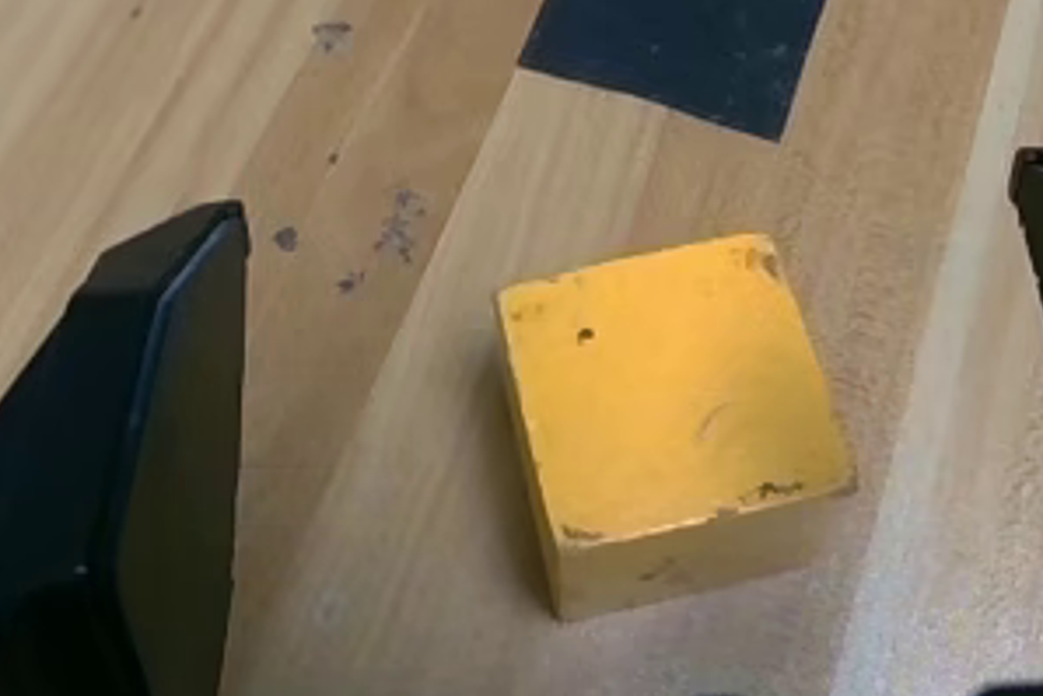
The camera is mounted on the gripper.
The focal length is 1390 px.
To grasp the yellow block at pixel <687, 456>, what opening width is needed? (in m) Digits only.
0.041

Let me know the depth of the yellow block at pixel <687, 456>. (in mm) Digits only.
181

